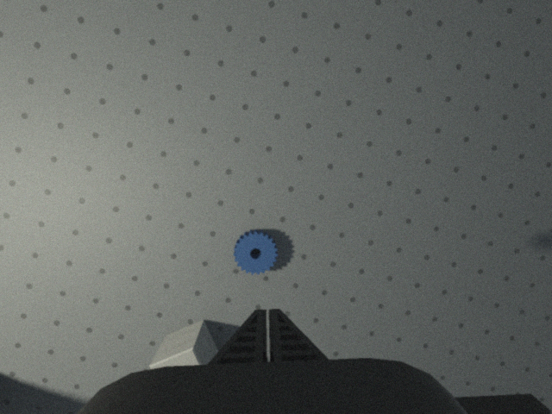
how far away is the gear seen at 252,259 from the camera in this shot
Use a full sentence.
The distance from the camera to the gear seen at 252,259 comes out to 29.2 cm.
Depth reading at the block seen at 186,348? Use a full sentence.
The depth of the block seen at 186,348 is 26.6 cm.
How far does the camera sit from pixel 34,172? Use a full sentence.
Pixel 34,172 is at a depth of 28.5 cm.
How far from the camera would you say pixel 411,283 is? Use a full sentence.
Along the camera's viewing axis, pixel 411,283 is 32.4 cm out.
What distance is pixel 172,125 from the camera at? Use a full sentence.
Measured from the camera, pixel 172,125 is 28.8 cm away.
